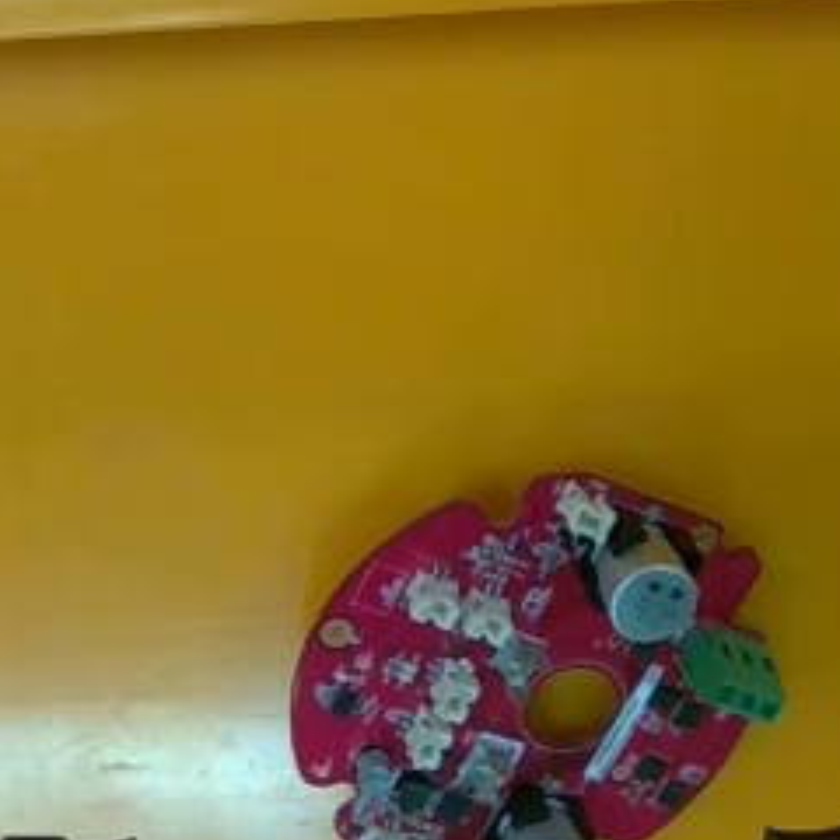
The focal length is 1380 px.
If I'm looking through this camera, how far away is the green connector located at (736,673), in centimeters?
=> 25.8 cm
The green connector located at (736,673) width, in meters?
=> 0.014 m
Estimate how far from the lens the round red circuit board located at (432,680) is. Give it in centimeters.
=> 25.3 cm
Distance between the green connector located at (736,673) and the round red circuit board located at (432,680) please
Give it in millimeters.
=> 57 mm
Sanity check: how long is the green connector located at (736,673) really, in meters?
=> 0.020 m
